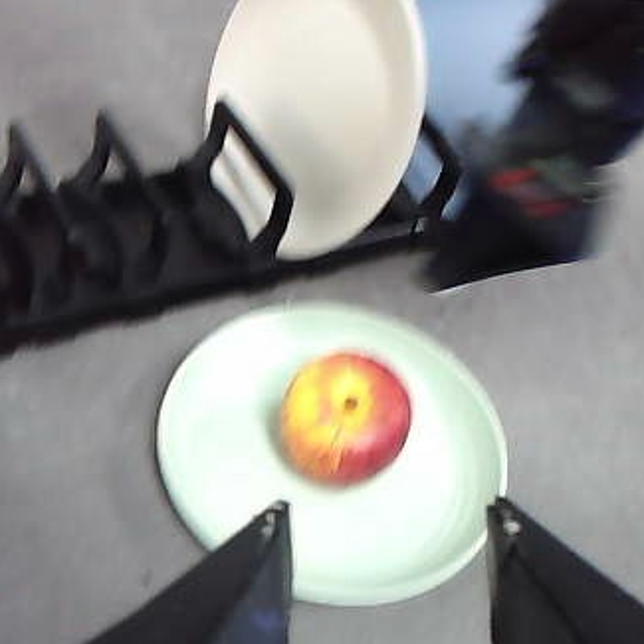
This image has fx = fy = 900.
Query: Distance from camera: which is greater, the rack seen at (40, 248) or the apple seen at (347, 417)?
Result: the rack
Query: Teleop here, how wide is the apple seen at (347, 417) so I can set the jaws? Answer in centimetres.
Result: approx. 7.1 centimetres
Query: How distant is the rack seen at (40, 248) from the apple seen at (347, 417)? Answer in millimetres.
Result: approx. 232 millimetres
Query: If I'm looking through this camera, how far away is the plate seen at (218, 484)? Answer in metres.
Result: approx. 0.498 metres
